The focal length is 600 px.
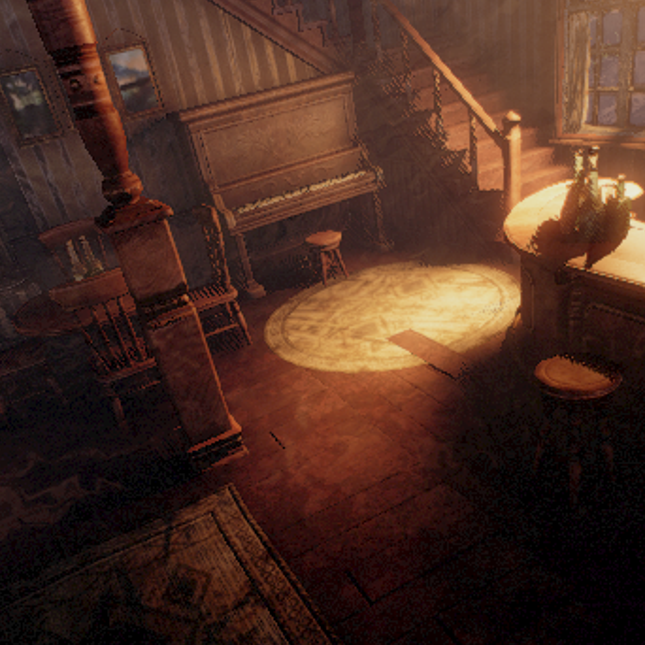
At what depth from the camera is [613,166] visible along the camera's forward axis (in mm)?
6469

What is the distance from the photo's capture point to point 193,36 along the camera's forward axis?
6.87 m

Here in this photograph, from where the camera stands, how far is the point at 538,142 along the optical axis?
7.29 metres

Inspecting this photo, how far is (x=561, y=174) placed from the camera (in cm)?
687

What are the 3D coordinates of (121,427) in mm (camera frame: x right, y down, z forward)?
(-1503, 811, 4470)

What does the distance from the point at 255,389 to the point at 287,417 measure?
583 millimetres

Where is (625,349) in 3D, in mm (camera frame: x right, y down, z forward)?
(1654, 172, 3298)

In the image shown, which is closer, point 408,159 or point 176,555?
point 176,555

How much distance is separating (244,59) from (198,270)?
2313mm

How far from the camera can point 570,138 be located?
6811 mm

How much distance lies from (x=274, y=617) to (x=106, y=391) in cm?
273

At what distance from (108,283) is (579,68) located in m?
5.17

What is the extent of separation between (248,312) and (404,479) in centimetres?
337

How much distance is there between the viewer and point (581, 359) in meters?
3.02

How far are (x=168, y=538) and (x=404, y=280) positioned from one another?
3865 mm

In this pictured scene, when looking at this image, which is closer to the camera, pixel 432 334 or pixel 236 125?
pixel 432 334

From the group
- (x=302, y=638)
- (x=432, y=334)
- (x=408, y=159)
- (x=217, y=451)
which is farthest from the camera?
(x=408, y=159)

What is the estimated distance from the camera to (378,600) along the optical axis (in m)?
2.69

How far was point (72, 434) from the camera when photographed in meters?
4.73

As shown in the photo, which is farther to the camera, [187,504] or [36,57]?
[36,57]

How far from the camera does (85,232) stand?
6017 mm

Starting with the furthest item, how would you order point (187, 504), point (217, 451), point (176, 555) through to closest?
point (217, 451), point (187, 504), point (176, 555)

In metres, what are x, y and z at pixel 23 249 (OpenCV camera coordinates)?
(-3.68, -0.82, 7.74)
